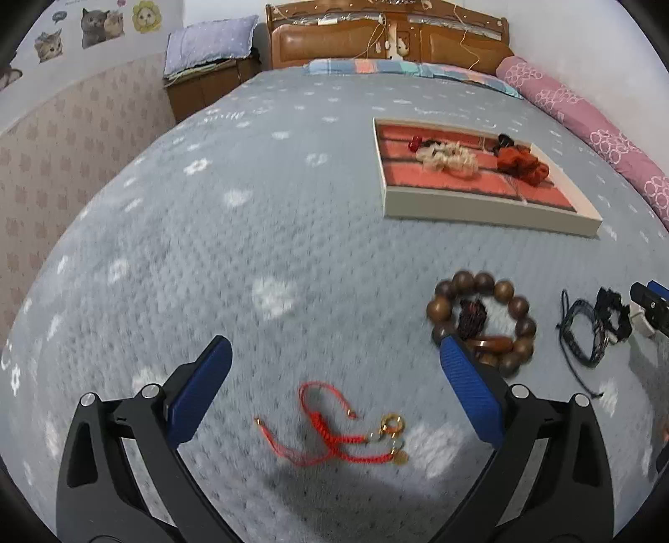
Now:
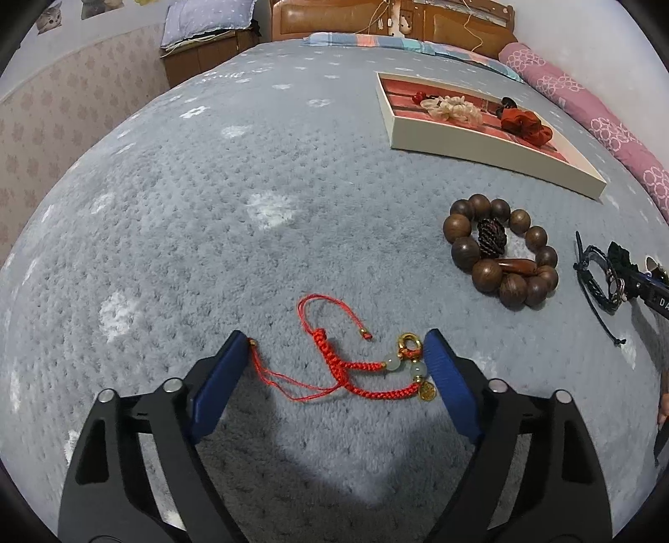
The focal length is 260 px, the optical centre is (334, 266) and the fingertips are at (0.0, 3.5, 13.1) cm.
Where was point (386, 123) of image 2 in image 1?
[380, 185]
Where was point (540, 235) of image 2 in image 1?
[521, 306]
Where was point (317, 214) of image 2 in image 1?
[314, 302]
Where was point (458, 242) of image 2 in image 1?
[437, 326]
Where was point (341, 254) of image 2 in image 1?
[334, 343]
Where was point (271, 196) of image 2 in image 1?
[272, 283]
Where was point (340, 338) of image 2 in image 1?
[331, 416]
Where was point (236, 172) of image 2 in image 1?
[239, 253]
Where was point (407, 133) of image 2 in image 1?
[399, 203]
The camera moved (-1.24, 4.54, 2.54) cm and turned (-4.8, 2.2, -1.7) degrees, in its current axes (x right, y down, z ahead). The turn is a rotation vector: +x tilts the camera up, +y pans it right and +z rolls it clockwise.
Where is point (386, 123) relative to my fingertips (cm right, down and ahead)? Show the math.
In image 1: (380, 185)
Lens distortion: too large to triangulate
Depth ≈ 25.3 cm
Right of the camera ≈ 5.8 cm
Down from the camera ≈ -15.9 cm
From the fingertips = (right, down, depth) − fingertips = (5.8, -15.9, 25.3) − (0.0, 3.5, 13.1) = (5.8, -19.4, 12.2) cm
Between the fingers? no
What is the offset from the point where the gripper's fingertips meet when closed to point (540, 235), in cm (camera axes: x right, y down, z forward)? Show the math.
In image 1: (521, 306)
Lens distortion: too large to triangulate
Depth ≈ 14.9 cm
Right of the camera ≈ 15.6 cm
Down from the camera ≈ -2.3 cm
From the fingertips = (right, down, depth) − fingertips = (15.6, -2.3, 14.9) − (0.0, 3.5, 13.1) = (15.6, -5.8, 1.8) cm
Between the fingers? no
